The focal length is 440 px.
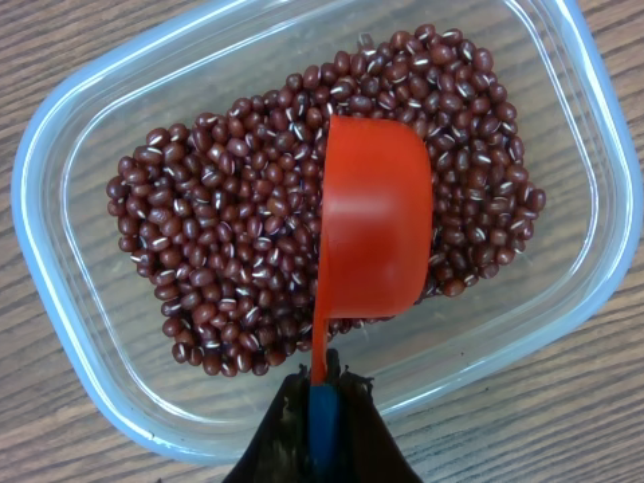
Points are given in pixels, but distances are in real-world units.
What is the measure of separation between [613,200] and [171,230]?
0.13 meters

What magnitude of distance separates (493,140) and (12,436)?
0.23 meters

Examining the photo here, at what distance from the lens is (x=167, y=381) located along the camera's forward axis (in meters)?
0.19

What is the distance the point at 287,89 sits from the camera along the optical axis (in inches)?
5.93

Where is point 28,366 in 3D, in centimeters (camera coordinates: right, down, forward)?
(-12.9, 5.5, 19.4)

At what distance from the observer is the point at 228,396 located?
19.2cm

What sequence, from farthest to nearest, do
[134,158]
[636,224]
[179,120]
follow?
[179,120], [134,158], [636,224]

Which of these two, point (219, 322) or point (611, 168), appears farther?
point (219, 322)

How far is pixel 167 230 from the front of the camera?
14.6 centimetres

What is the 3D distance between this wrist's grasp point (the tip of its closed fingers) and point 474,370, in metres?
0.04

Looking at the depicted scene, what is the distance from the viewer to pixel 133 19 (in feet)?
0.61

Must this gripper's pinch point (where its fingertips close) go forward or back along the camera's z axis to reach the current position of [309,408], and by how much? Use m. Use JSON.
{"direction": "back", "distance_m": 0.020}

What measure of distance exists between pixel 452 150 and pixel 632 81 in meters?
0.10

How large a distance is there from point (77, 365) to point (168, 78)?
123 mm

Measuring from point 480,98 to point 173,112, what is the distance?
0.406 feet

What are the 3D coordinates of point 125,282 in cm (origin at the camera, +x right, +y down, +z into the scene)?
(-8.5, 1.8, 19.1)

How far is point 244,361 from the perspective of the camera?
0.15 metres

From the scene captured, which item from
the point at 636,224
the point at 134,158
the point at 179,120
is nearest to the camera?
the point at 636,224

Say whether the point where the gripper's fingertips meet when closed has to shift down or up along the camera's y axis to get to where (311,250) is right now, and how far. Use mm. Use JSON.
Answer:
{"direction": "up", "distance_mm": 31}

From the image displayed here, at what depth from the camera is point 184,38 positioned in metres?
0.11

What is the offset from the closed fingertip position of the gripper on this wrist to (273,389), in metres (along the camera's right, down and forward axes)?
(-0.024, 0.030, 0.096)

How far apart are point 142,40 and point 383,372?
0.498ft

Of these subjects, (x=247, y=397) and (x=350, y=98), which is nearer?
(x=350, y=98)

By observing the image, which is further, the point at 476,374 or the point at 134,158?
the point at 134,158

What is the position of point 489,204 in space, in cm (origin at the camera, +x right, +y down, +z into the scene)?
(5.8, -1.3, 14.9)

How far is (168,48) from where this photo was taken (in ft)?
0.37

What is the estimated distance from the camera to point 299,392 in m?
0.08
